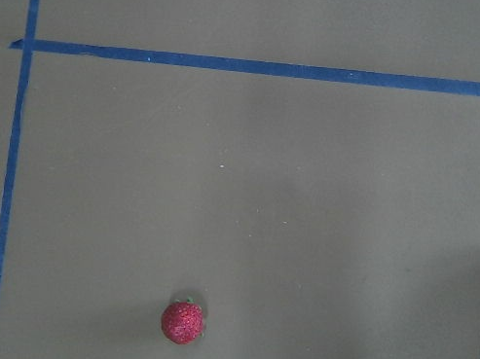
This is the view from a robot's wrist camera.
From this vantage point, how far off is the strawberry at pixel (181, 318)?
338 millimeters
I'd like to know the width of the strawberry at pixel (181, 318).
30 millimeters
